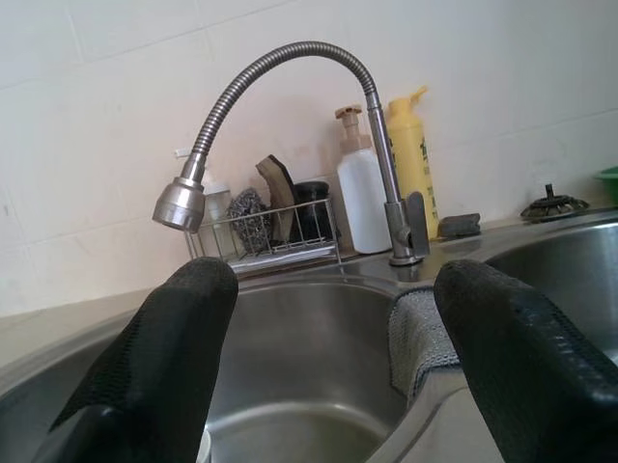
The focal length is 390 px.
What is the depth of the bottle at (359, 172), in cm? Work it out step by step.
True size ≈ 18.6 cm
Edges: (345, 107), (376, 252)
Apparent size = √((376 - 345)² + (252 - 107)²) = 148 px
Depth = focal length × true size / apparent size = 390 × 18.6 / 148 = 49.0 cm
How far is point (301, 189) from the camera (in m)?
0.513
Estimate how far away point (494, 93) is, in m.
0.509
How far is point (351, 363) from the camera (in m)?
0.434
